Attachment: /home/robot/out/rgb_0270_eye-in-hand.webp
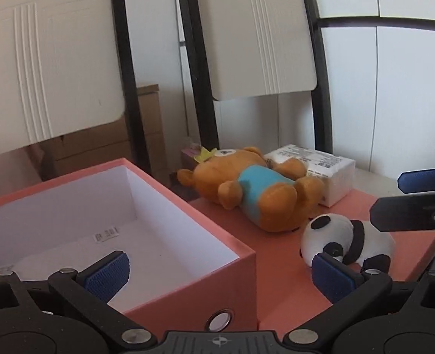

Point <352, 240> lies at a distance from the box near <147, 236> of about 297 millimeters.
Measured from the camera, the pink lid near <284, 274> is 276 millimeters away.
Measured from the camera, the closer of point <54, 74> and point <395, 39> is point <54, 74>.
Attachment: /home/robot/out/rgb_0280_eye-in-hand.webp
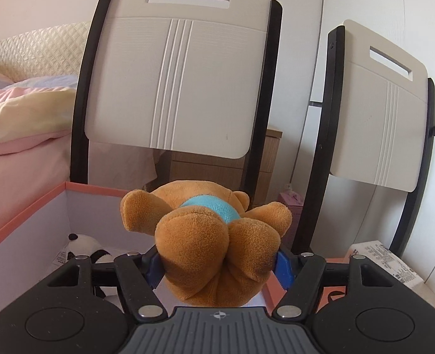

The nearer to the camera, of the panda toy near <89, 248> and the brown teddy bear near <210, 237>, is the brown teddy bear.
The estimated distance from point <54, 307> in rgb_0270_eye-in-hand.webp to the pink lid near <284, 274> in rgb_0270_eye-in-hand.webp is 240 millimeters.
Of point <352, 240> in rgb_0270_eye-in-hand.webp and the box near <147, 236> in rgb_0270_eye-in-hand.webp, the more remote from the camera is the box near <147, 236> in rgb_0270_eye-in-hand.webp.
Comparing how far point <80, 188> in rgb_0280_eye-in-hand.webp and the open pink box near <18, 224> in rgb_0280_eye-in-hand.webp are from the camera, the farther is point <80, 188> in rgb_0280_eye-in-hand.webp.
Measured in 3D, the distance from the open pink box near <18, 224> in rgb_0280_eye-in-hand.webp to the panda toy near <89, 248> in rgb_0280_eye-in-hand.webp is 105 millimeters.
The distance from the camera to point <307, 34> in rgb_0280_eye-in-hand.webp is 1081 millimeters.
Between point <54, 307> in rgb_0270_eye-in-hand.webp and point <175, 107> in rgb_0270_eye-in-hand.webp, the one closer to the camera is point <54, 307> in rgb_0270_eye-in-hand.webp.
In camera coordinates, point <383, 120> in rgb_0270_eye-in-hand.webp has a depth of 529 millimeters.
